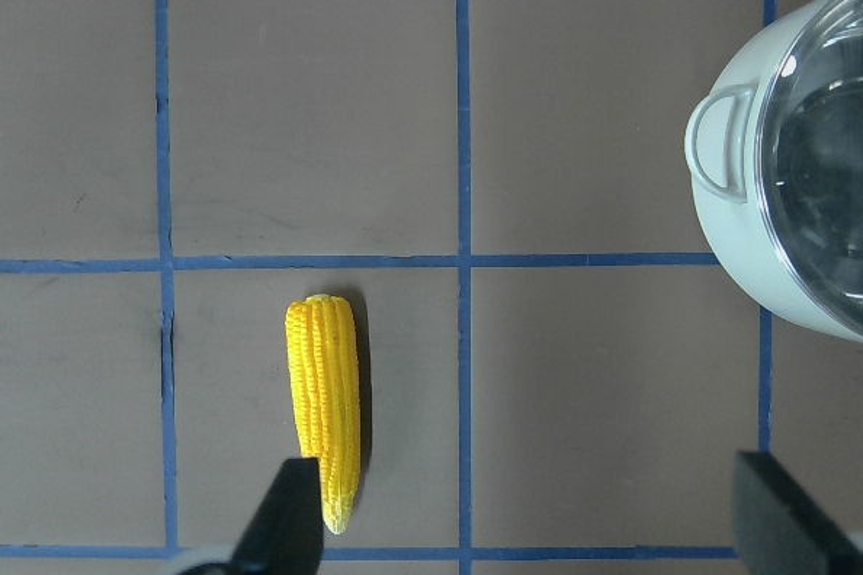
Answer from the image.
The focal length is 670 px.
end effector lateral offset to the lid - right by 26.6 cm
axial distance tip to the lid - 34.7 cm
